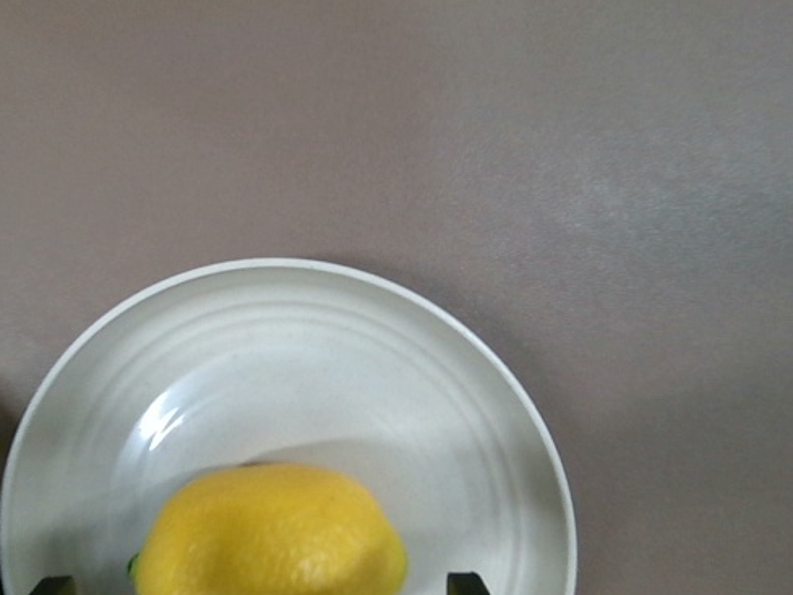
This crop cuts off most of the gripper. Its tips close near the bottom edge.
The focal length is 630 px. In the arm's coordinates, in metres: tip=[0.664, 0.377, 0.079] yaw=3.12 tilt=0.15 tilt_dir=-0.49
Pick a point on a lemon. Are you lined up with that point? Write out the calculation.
Lemon: at (270, 566)
Going straight down, the gripper lands at: (269, 571)
Offset right in the picture: about 0.000 m
Offset up in the picture: about 0.001 m
Picture right, in the arm's axes = (cos(yaw), sin(yaw)) = (cos(3.12), sin(3.12)) = (-1.000, 0.022)
Picture up, in the arm's axes = (-sin(yaw), cos(yaw)) = (-0.022, -1.000)
Move = offset right * picture right + offset up * picture up = 0.000 * (-1.000, 0.022) + 0.001 * (-0.022, -1.000) = (0.000, -0.001) m
Goal = tip + move = (0.664, 0.377) + (0.000, -0.001) = (0.664, 0.376) m
Length of the move = sqrt(0.000^2 + (-0.001)^2) = 0.001 m
Lined up (within 0.02 m)? 0.001 < 0.02, so yes
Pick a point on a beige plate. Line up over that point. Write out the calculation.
Beige plate: at (432, 370)
Going straight down, the gripper lands at: (269, 571)
Offset right in the picture: about 0.047 m
Offset up in the picture: about 0.052 m
Picture right, in the arm's axes = (cos(yaw), sin(yaw)) = (cos(3.12), sin(3.12)) = (-1.000, 0.022)
Picture up, in the arm's axes = (-sin(yaw), cos(yaw)) = (-0.022, -1.000)
Move = offset right * picture right + offset up * picture up = 0.047 * (-1.000, 0.022) + 0.052 * (-0.022, -1.000) = (-0.048, -0.051) m
Goal = tip + move = (0.664, 0.377) + (-0.048, -0.051) = (0.616, 0.326) m
Length of the move = sqrt((-0.048)^2 + (-0.051)^2) = 0.070 m
Lined up already (within 0.02 m)? 0.070 >= 0.02, so no
